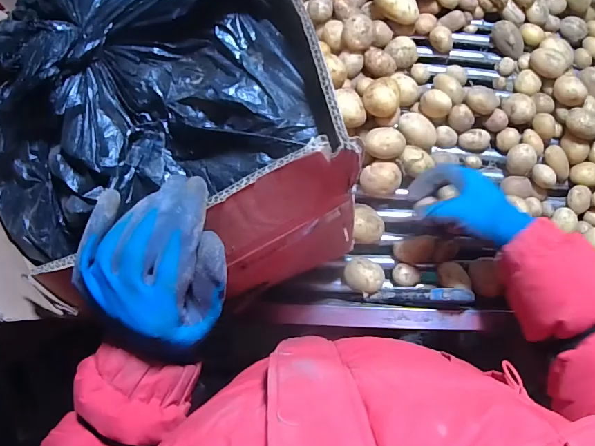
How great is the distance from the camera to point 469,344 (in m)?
1.177

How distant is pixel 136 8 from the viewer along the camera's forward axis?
30.9cm

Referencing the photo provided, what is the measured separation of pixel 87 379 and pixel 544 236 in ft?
1.359

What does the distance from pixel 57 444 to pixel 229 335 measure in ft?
1.197

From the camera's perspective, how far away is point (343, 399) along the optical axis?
21.5 centimetres

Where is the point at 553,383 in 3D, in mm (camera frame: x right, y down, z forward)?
(241, 145, 325)

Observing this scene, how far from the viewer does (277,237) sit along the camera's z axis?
0.319m

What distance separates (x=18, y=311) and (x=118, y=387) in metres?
0.112

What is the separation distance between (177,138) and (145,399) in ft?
0.647

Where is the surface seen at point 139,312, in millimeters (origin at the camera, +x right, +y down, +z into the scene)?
(-100, 54, 250)

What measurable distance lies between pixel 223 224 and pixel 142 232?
0.055 metres

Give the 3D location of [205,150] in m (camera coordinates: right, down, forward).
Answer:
(-0.069, -0.055, 0.312)

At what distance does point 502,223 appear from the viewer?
39.2 cm

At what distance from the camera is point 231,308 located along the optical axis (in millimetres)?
468

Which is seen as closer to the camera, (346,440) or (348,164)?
(346,440)

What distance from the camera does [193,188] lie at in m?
0.250

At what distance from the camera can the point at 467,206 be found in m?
0.410

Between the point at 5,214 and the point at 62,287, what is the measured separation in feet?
0.384

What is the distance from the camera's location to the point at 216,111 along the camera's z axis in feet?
1.018
